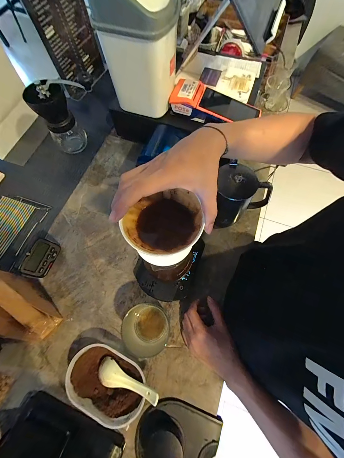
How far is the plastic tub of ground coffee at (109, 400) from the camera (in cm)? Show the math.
Edge pixels: (70, 361), (142, 409)
Physical span ≈ 16.3 cm
Span in pixels = √((142 − 70)² + (409 − 361)²) = 87 px
Focal length ≈ 190 px
Depth = focal length × physical span ÷ span in pixels = 190 × 16.3 ÷ 87 = 35.6 cm
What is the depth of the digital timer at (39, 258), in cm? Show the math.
Edge pixels: (49, 240), (28, 277)
Physical span ≈ 9.7 cm
Span in pixels = √((49 − 28)² + (277 − 240)²) = 43 px
Depth = focal length × physical span ÷ span in pixels = 190 × 9.7 ÷ 43 = 42.9 cm
